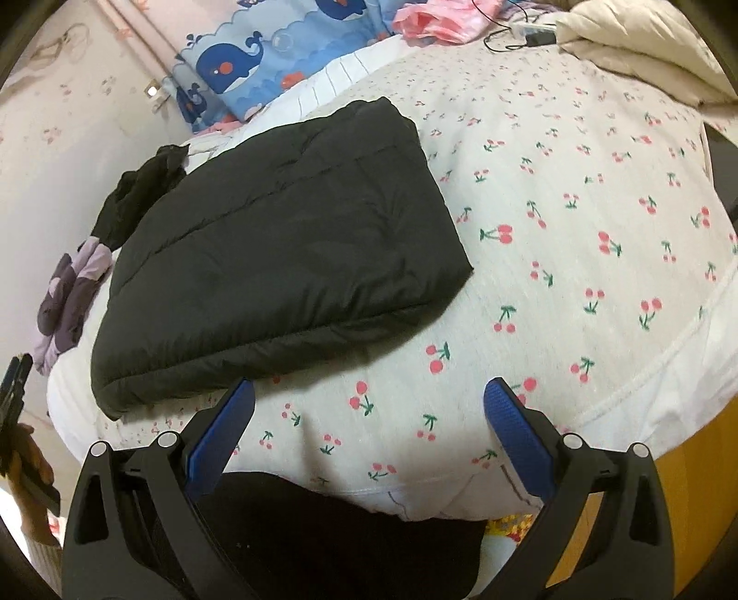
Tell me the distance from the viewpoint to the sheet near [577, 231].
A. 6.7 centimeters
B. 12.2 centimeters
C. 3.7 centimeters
B.
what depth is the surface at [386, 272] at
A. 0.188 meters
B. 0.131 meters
B.
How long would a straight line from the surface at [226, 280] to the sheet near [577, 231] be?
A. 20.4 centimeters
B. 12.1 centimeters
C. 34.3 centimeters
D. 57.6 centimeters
A.
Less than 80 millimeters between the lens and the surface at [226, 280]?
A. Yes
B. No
B.
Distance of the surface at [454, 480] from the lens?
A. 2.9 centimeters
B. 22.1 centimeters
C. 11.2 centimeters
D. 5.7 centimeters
C.
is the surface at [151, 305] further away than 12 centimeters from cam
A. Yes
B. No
A.
